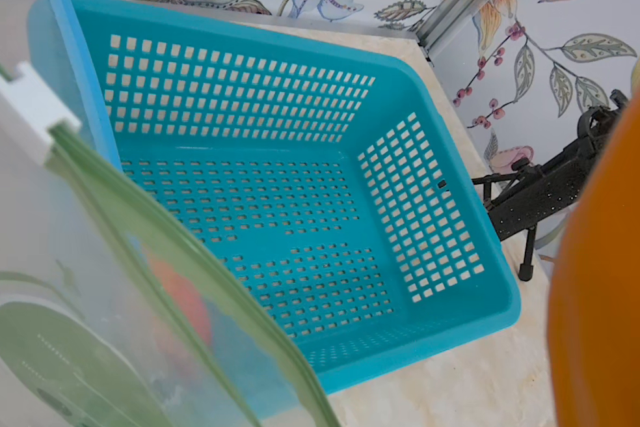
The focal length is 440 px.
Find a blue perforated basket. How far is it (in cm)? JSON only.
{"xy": [282, 137], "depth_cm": 43.4}
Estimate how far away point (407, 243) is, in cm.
44.8
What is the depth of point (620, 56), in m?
0.576
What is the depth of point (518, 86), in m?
0.680
